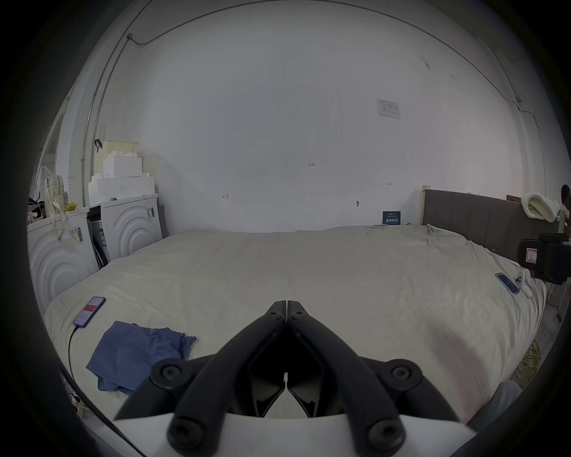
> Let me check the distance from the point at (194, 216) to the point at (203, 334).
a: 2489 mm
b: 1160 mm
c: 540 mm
b
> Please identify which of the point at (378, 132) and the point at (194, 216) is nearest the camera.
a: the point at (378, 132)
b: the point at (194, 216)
a
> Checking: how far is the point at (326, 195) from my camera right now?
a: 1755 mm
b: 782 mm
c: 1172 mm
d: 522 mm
c
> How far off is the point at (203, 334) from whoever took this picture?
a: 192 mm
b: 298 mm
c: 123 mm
b
